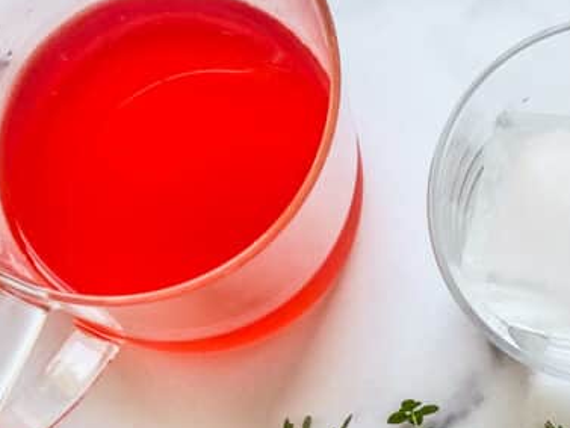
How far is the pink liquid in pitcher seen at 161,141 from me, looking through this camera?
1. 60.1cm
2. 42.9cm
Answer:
1
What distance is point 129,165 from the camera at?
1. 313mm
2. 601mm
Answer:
2
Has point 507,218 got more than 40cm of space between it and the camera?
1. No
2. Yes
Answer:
2
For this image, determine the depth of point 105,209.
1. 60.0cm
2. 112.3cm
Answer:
1
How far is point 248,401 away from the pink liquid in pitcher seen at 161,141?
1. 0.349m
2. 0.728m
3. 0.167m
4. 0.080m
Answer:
4
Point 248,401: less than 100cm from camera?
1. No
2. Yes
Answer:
2
